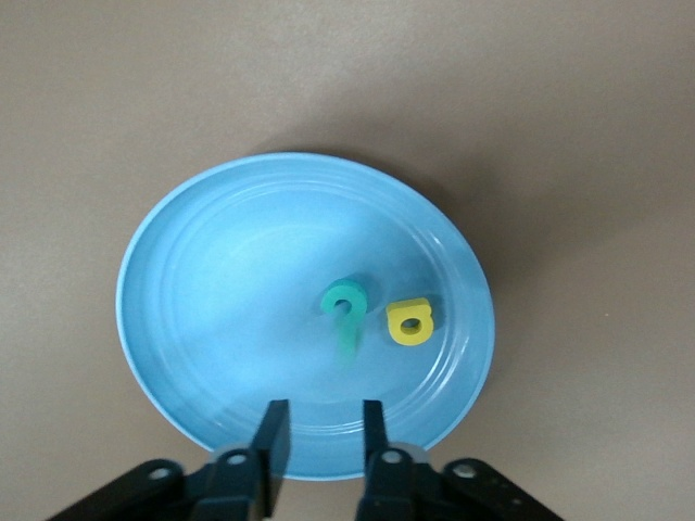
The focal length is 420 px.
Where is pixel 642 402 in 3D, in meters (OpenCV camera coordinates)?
(0.178, 0.084, 0.255)

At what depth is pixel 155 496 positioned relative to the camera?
0.332ft

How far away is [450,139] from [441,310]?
3.54 inches

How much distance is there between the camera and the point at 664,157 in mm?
202

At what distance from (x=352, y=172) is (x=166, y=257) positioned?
4.34 inches

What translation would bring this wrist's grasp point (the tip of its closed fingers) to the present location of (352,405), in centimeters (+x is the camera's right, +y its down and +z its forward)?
(1.1, 2.4, 9.4)

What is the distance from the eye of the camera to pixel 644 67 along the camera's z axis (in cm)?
18.8

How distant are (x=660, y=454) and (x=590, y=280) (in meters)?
0.139

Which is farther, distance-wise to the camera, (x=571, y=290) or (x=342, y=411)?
(x=342, y=411)

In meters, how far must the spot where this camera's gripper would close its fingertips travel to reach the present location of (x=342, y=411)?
0.100

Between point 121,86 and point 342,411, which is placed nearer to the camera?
point 121,86

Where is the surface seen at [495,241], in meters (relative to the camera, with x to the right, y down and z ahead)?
(0.076, -0.013, 0.222)

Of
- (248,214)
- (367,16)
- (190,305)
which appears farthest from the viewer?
(190,305)

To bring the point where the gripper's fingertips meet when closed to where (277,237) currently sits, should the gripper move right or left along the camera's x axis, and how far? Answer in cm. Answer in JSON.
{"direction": "left", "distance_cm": 2.8}

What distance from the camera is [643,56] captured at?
186 mm

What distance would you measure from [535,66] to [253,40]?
0.424 ft

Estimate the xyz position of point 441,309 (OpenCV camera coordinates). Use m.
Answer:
(0.049, 0.024, 0.230)

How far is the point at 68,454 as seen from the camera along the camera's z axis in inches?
11.62

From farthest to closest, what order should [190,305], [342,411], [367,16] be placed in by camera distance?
[342,411]
[190,305]
[367,16]

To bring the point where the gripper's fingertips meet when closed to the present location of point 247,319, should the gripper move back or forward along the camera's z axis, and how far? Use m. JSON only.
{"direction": "forward", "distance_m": 0.077}

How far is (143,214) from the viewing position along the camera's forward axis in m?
0.226

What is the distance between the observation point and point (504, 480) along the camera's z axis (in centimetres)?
10.6

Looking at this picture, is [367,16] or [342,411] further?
[342,411]

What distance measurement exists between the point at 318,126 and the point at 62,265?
16.8 centimetres

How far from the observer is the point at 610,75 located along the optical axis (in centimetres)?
19.0

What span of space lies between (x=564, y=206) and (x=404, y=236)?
0.083 m

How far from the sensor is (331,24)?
0.187 meters
